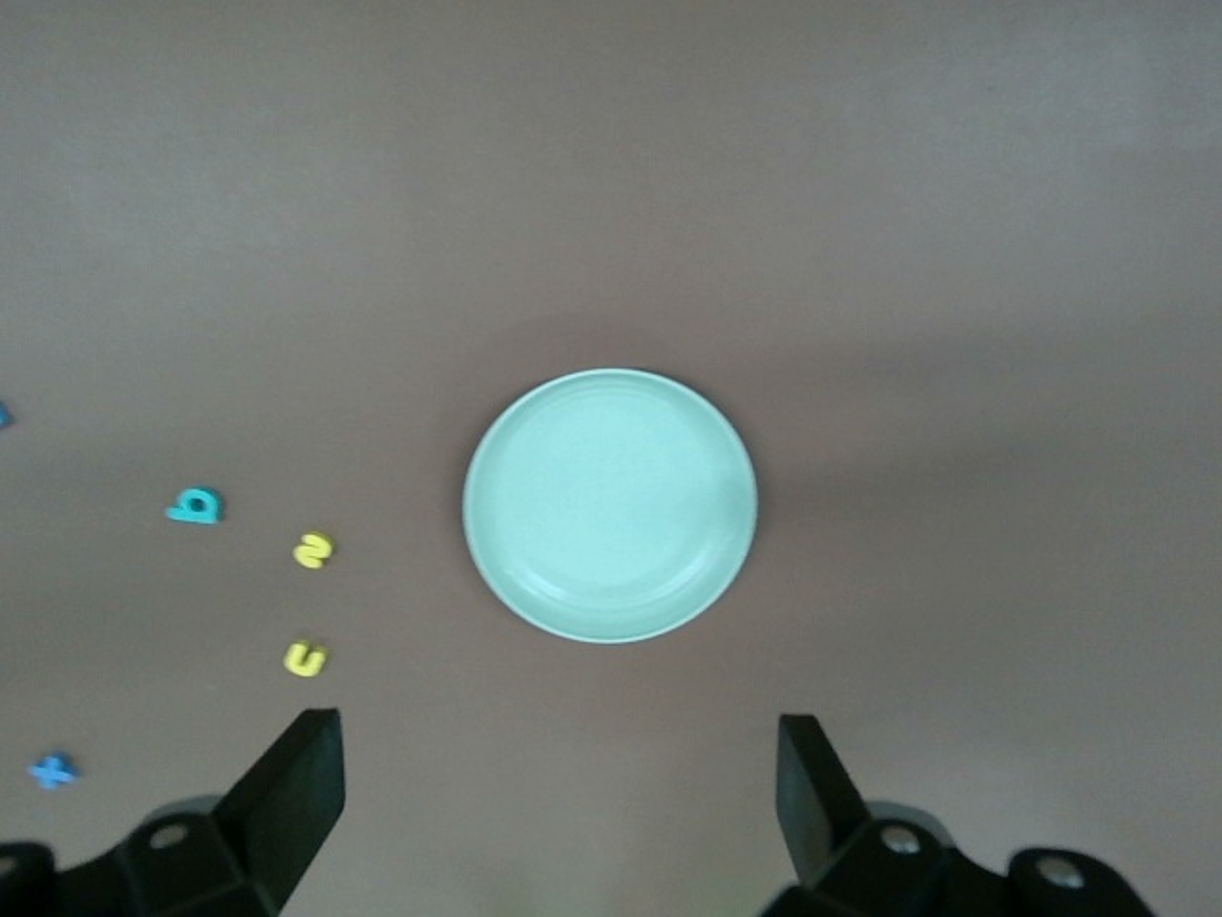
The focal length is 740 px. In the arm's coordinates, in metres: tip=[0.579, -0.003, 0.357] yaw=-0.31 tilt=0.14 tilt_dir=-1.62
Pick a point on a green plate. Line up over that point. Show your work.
Green plate: at (608, 497)
Spot straight below the gripper: (575, 422)
Gap right in the image ≈ 0.021 m
Gap up in the image ≈ -0.056 m
Image right, in the arm's axes = (cos(yaw), sin(yaw)) = (cos(-0.31), sin(-0.31)) = (0.952, -0.305)
Image up, in the arm's axes = (-sin(yaw), cos(yaw)) = (0.305, 0.952)
Move = gap right × image right + gap up × image up = 0.021 × (0.952, -0.305) + (-0.056) × (0.305, 0.952) = (0.003, -0.060) m
New position = tip + move = (0.579, -0.003) + (0.003, -0.060) = (0.582, -0.063) m
Length of the move = √(0.003² + (-0.060)²) = 0.060 m
Lined up before moving (within 0.02 m)? 0.060 ≥ 0.02, so no
